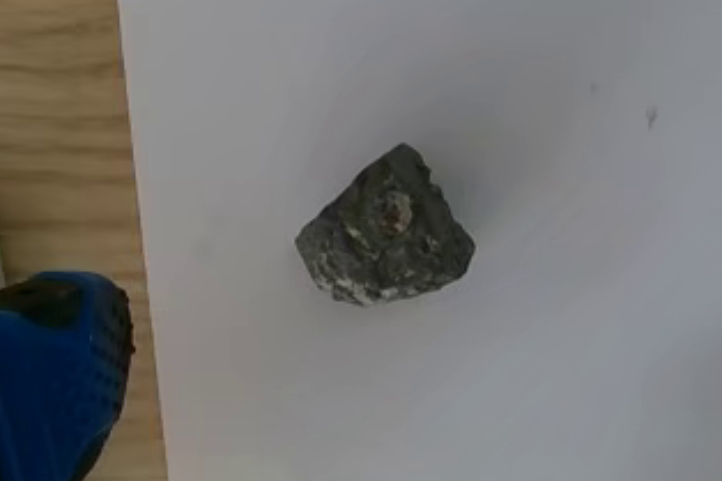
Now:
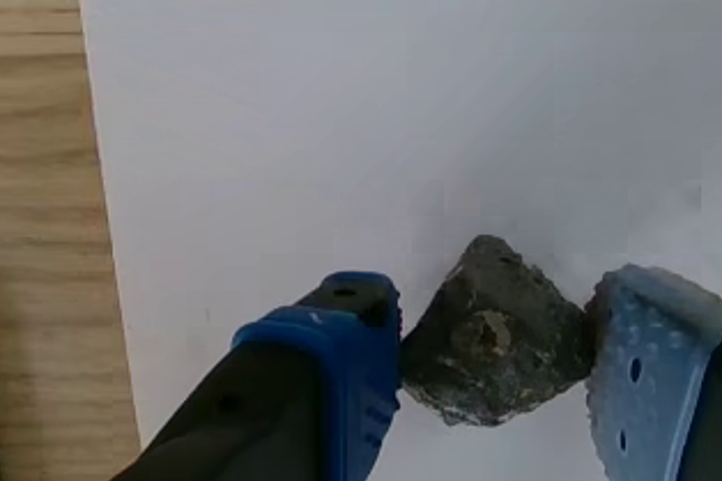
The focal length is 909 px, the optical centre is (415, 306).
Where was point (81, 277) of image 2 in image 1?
[105, 180]
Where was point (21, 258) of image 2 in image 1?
[49, 163]
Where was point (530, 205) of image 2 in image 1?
[507, 120]
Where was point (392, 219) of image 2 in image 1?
[384, 131]
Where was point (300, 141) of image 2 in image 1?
[304, 58]
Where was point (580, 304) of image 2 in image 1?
moved
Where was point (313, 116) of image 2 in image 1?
[316, 35]
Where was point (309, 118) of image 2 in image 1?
[312, 37]
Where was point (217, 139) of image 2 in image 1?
[230, 55]
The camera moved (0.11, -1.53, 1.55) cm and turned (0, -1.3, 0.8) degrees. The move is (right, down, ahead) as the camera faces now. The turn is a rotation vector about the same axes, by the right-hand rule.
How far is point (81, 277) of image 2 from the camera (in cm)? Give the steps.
Same point in image 1: (105, 180)
Lens distortion: small
Corrected for the turn = (105, 180) rotated by (0, 1.3, -0.8) degrees = (126, 185)
Shift in y = 185 − 277 = -92 px
Pixels from centre = 185 − 306 = -121 px
Depth = (focal length × move down − pixels from centre × move ahead) ÷ shift = (909 × (-1.53) − (-121) × 1.55) ÷ (-92) = (-1390.77 − (-187.55)) ÷ (-92) = -1203.22 ÷ (-92) = 13.1 cm
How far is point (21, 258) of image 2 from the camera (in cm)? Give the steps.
Same point in image 1: (49, 163)
Lens distortion: small
Corrected for the turn = (49, 163) rotated by (0, 1.3, -0.8) degrees = (71, 169)
Shift in y = 169 − 258 = -89 px
Pixels from centre = 169 − 306 = -137 px
Depth = (focal length × move down − pixels from centre × move ahead) ÷ shift = (909 × (-1.53) − (-137) × 1.55) ÷ (-89) = (-1390.77 − (-212.35)) ÷ (-89) = -1178.42 ÷ (-89) = 13.2 cm
